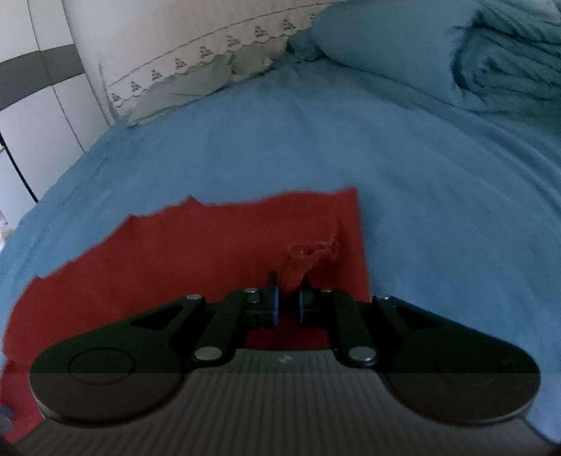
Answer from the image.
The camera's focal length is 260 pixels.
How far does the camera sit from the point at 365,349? 6.1 centimetres
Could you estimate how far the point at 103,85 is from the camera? 96.4 centimetres
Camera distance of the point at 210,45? 101.1 centimetres
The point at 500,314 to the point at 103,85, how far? 163.6 centimetres
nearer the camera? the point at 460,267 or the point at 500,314 The point at 500,314
